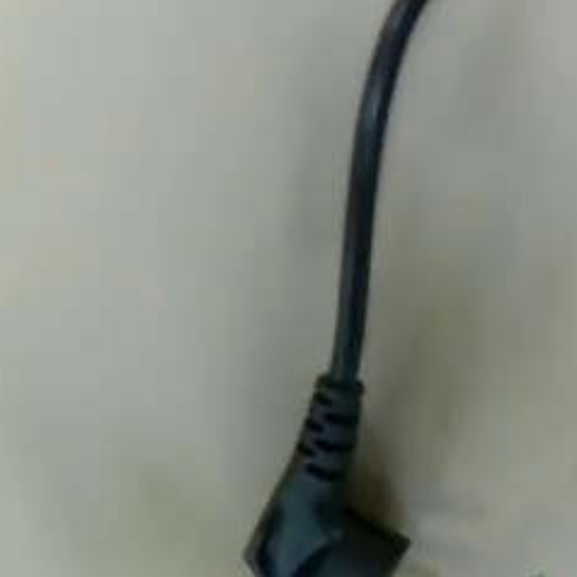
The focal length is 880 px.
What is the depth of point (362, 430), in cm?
22.2
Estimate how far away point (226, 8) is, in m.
0.209
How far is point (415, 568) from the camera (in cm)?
22.6
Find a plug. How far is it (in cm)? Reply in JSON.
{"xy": [321, 563], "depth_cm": 20.2}
